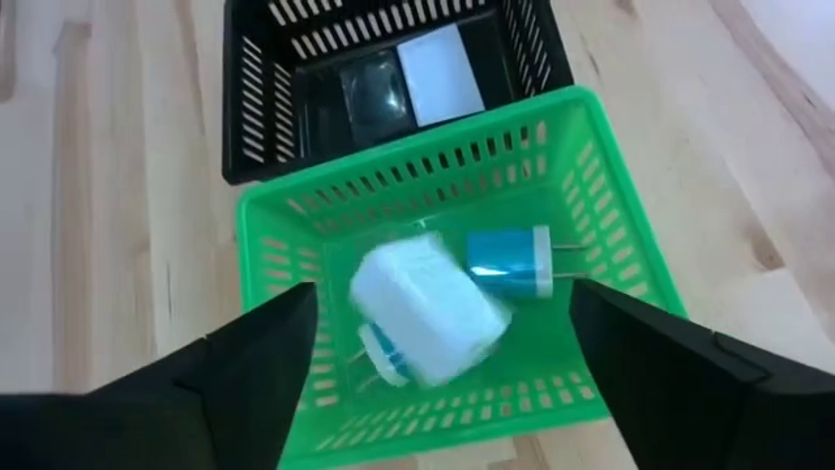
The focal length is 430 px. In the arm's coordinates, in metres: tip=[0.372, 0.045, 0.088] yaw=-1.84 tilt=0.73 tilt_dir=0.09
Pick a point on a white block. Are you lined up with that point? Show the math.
White block: at (428, 311)
Where the gripper would land if lowered straight down: (488, 327)
Gap right in the image ≈ -0.022 m
Gap up in the image ≈ 0.006 m
Image right, in the arm's axes = (cos(yaw), sin(yaw)) = (cos(-1.84), sin(-1.84)) = (-0.266, -0.964)
Image up, in the arm's axes = (-sin(yaw), cos(yaw)) = (0.964, -0.266)
Move = gap right × image right + gap up × image up = -0.022 × (-0.266, -0.964) + 0.006 × (0.964, -0.266) = (0.012, 0.020) m
Goal = tip + move = (0.372, 0.045) + (0.012, 0.020) = (0.384, 0.065) m
Length of the move = √(0.012² + 0.020²) = 0.023 m
Lined up (within 0.02 m)? 0.023 ≥ 0.02, so no
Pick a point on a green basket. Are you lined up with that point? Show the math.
Green basket: at (282, 212)
Where the gripper would land if lowered straight down: (488, 327)
Gap right in the image ≈ -0.089 m
Gap up in the image ≈ 0.053 m
Image right, in the arm's axes = (cos(yaw), sin(yaw)) = (cos(-1.84), sin(-1.84)) = (-0.266, -0.964)
Image up, in the arm's axes = (-sin(yaw), cos(yaw)) = (0.964, -0.266)
Move = gap right × image right + gap up × image up = -0.089 × (-0.266, -0.964) + 0.053 × (0.964, -0.266) = (0.075, 0.072) m
Goal = tip + move = (0.372, 0.045) + (0.075, 0.072) = (0.447, 0.117) m
Length of the move = √(0.075² + 0.072²) = 0.104 m
Lined up (within 0.02 m)? 0.104 ≥ 0.02, so no
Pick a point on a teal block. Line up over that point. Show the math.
Teal block: at (512, 260)
Where the gripper would land if lowered straight down: (488, 327)
Gap right in the image ≈ 0.010 m
Gap up in the image ≈ 0.027 m
Image right, in the arm's axes = (cos(yaw), sin(yaw)) = (cos(-1.84), sin(-1.84)) = (-0.266, -0.964)
Image up, in the arm's axes = (-sin(yaw), cos(yaw)) = (0.964, -0.266)
Move = gap right × image right + gap up × image up = 0.010 × (-0.266, -0.964) + 0.027 × (0.964, -0.266) = (0.023, -0.017) m
Goal = tip + move = (0.372, 0.045) + (0.023, -0.017) = (0.395, 0.028) m
Length of the move = √(0.023² + (-0.017)²) = 0.029 m
Already lined up (within 0.02 m)? 0.029 ≥ 0.02, so no
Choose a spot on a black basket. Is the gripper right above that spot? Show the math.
Black basket: at (255, 118)
Where the gripper would land if lowered straight down: (488, 327)
Gap right in the image ≈ -0.112 m
Gap up in the image ≈ 0.107 m
Image right, in the arm's axes = (cos(yaw), sin(yaw)) = (cos(-1.84), sin(-1.84)) = (-0.266, -0.964)
Image up, in the arm's axes = (-sin(yaw), cos(yaw)) = (0.964, -0.266)
Move = gap right × image right + gap up × image up = -0.112 × (-0.266, -0.964) + 0.107 × (0.964, -0.266) = (0.133, 0.080) m
Goal = tip + move = (0.372, 0.045) + (0.133, 0.080) = (0.505, 0.125) m
Length of the move = √(0.133² + 0.080²) = 0.155 m
Lined up (within 0.02 m)? 0.155 ≥ 0.02, so no
